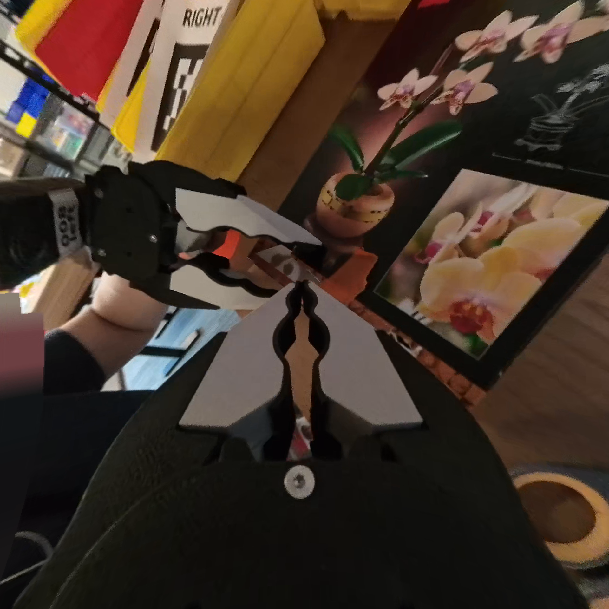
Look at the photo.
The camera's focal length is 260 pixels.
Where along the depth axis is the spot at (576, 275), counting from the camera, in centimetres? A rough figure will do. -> 11 centimetres
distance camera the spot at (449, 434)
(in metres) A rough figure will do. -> 0.06 metres
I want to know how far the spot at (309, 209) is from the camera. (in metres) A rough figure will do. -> 0.20 metres
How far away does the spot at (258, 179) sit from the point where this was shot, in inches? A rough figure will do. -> 14 inches
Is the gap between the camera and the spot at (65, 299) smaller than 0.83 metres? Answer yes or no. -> no
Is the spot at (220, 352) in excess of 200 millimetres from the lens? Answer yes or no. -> no
